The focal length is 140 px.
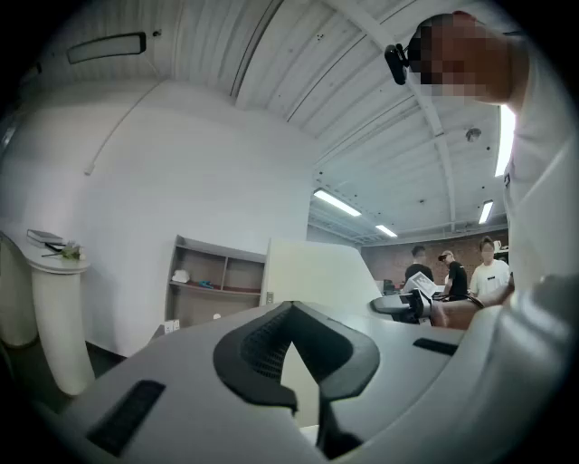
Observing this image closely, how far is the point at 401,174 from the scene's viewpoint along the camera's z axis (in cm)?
194.2

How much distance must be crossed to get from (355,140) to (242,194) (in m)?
1.711

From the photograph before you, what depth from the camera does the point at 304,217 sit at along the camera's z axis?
133.4 centimetres

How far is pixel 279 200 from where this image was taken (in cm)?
121.2

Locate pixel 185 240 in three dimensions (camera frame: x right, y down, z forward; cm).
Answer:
(-69.3, 6.2, 78.1)

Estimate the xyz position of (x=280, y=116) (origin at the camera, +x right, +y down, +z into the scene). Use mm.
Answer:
(-127, -1458, 1431)

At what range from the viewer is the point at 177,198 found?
0.787 m

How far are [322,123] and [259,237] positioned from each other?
1.622 meters

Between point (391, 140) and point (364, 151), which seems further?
point (364, 151)

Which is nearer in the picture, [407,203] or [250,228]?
[250,228]

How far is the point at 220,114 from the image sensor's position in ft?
3.380

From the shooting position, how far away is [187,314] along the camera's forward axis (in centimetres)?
70.3

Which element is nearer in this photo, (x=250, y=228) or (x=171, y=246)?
(x=171, y=246)

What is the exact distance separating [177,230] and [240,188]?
1.853ft

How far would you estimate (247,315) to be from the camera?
0.084 m

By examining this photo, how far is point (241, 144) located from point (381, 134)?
1.742 metres

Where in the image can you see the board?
[312,273]

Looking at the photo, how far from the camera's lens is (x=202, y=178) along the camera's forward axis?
89.6cm
